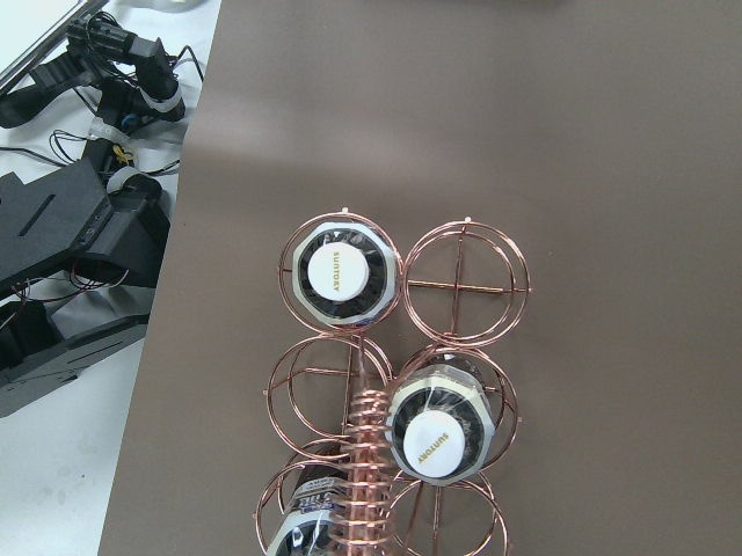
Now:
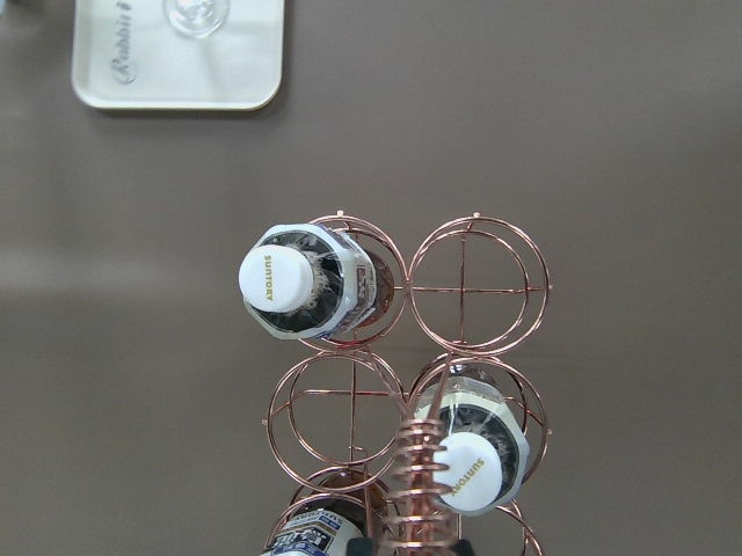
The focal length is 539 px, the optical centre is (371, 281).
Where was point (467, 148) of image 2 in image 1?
out of view
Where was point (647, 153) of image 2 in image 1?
out of view
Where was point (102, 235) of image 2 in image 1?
[292, 141]
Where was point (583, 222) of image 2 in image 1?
out of view
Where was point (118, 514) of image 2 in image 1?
[278, 479]
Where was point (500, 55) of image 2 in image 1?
out of view
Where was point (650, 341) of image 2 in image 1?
out of view
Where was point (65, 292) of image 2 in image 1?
[240, 205]
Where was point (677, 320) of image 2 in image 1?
out of view
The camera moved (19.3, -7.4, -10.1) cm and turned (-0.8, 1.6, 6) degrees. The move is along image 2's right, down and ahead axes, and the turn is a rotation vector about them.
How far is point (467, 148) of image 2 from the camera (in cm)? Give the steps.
In image 1: out of view, so can't triangulate
Estimated depth: about 55.2 cm
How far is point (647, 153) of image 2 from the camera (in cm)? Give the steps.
In image 1: out of view, so can't triangulate
Estimated depth: about 54.0 cm
